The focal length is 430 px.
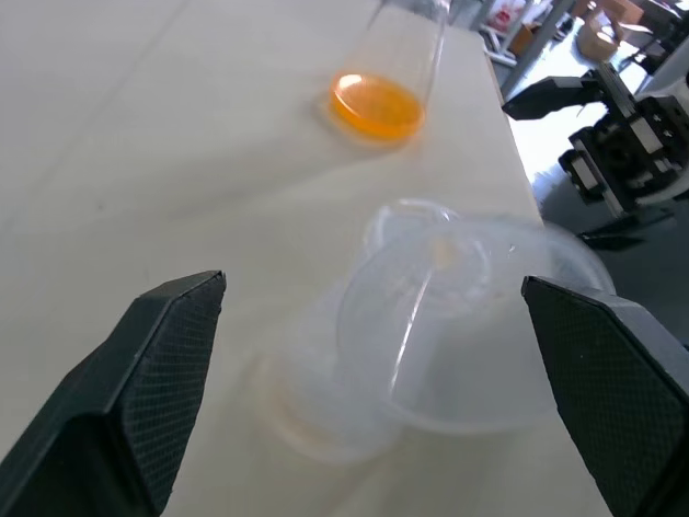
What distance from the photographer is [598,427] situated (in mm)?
72

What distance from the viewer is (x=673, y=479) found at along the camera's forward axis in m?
0.058

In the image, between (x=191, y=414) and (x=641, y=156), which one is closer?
(x=191, y=414)

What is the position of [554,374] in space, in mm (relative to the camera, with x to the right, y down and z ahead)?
(43, 24, 88)

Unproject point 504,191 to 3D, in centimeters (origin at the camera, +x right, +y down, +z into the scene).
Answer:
(14.3, -6.0, 38.7)

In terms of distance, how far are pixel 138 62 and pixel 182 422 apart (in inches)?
14.67

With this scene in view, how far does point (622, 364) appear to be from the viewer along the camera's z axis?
0.218ft

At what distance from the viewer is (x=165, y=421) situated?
0.220 feet

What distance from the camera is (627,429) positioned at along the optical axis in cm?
6.6

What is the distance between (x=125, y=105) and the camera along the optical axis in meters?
0.322

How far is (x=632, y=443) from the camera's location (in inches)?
2.54

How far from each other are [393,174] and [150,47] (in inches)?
9.50

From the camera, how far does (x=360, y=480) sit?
207mm

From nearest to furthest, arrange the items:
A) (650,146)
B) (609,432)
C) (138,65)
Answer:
(609,432)
(650,146)
(138,65)

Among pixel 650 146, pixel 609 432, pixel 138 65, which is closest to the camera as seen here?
pixel 609 432

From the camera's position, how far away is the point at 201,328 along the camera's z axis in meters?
0.085

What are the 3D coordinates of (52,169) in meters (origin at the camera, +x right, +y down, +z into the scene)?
(-0.184, -0.056, 0.269)

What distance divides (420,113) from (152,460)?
1.321 ft

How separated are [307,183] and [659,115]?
0.220 metres

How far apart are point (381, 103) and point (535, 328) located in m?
0.358

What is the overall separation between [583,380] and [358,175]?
290 millimetres

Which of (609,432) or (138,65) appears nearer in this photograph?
(609,432)

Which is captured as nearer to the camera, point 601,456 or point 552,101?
point 601,456
